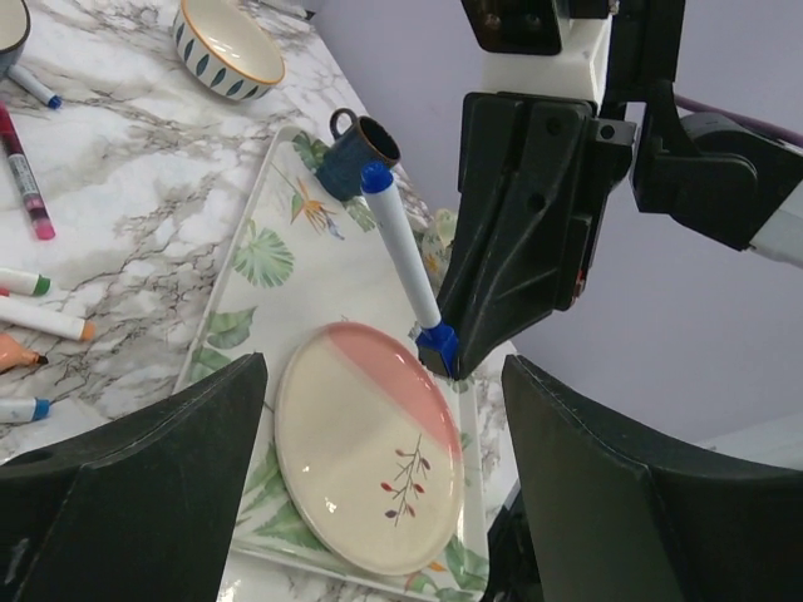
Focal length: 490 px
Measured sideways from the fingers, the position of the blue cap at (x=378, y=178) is 1 mm to the left.
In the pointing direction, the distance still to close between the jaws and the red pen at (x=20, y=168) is 184 mm.
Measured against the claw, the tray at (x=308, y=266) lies left.
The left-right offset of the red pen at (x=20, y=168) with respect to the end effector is 237 mm to the left.
